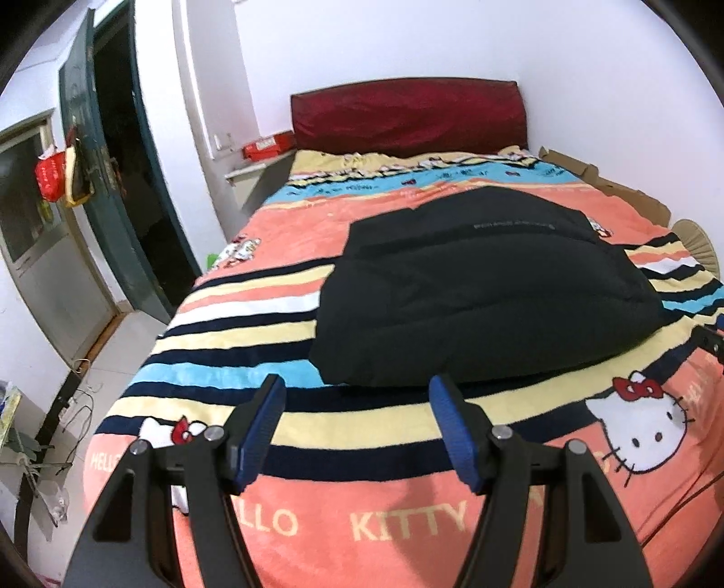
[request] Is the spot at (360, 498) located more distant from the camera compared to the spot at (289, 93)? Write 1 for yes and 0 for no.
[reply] 0
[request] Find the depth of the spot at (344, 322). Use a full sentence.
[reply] In this image, the depth of the spot at (344, 322) is roughly 0.28 meters.
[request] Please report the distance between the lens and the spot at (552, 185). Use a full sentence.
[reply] The z-distance from the camera to the spot at (552, 185) is 0.89 meters.
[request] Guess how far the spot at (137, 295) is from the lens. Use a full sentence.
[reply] From where the picture was taken, the spot at (137, 295) is about 1.38 meters away.
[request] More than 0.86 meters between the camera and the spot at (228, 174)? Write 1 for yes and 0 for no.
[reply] 1
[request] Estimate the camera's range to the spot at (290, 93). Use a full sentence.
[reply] In this image, the depth of the spot at (290, 93) is roughly 1.37 meters.
